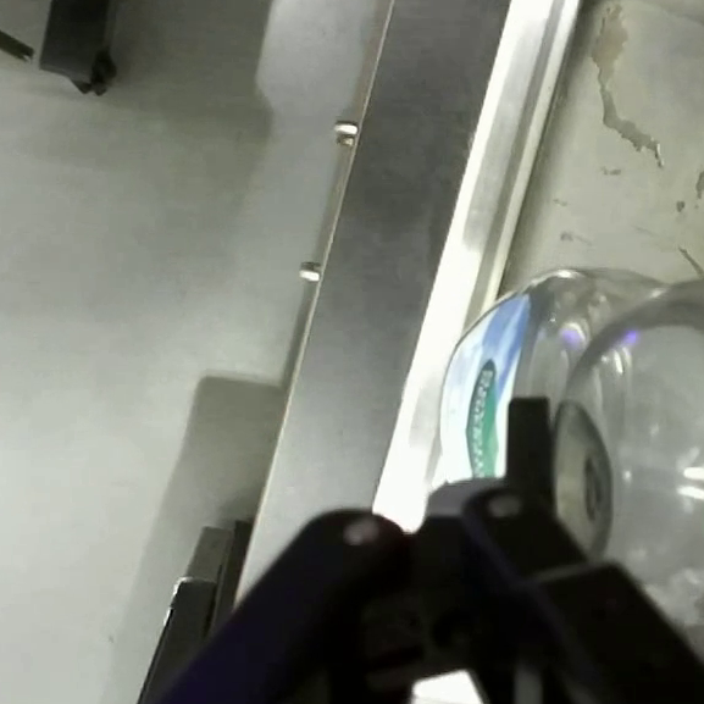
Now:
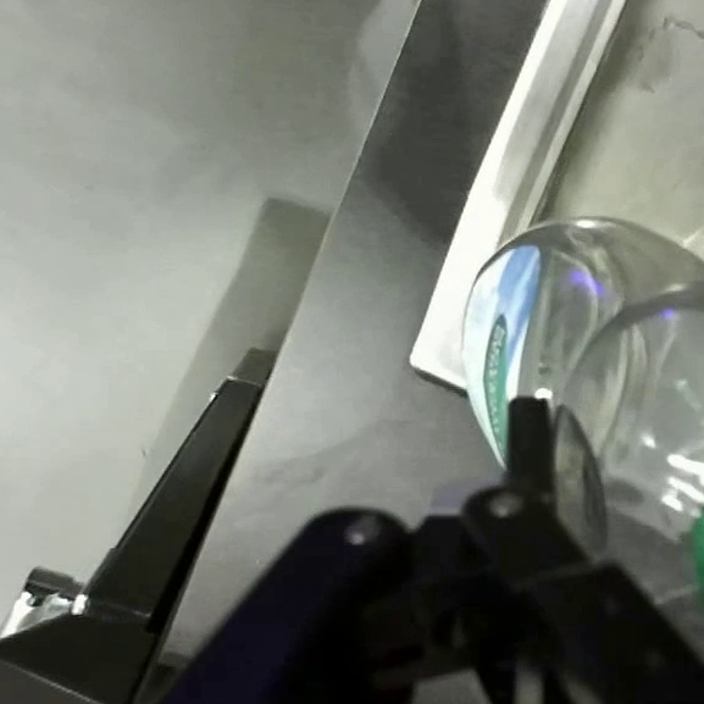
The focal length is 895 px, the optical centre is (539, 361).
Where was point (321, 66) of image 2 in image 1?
[239, 246]
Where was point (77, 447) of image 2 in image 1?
[43, 644]
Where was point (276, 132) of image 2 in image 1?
[203, 314]
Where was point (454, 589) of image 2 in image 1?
on the gripper
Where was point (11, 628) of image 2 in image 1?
out of view
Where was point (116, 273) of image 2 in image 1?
[62, 472]
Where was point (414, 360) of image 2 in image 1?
out of view
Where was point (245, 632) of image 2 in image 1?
on the gripper
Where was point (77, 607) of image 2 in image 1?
out of view
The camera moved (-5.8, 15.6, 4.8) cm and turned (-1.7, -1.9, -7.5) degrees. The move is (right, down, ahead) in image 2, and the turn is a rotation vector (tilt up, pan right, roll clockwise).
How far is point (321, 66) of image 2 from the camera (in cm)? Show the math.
Match in image 1: (239, 246)
Lens distortion: small
Without the rotation = (239, 246) rotated by (1.7, 1.9, 7.5) degrees = (289, 184)
Shift in y = 184 - 66 = 118 px
Pixels from centre = 184 - 361 = -177 px
Depth = (focal length * move down - pixels from centre * move ahead) / shift = (895 * 15.6 - (-177) * 4.8) / 118 = (13962 - (-849.6)) / 118 = 14811.6 / 118 = 125.5 cm
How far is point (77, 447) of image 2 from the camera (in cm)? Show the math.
Match in image 1: (43, 644)
Lens distortion: small
Without the rotation = (43, 644) rotated by (1.7, 1.9, 7.5) degrees = (55, 547)
Shift in y = 547 - 447 = 100 px
Pixels from centre = 547 - 361 = 186 px
Depth = (focal length * move down - pixels from centre * move ahead) / shift = (895 * 15.6 - 186 * 4.8) / 100 = (13962 - 892.8) / 100 = 13069.2 / 100 = 130.7 cm
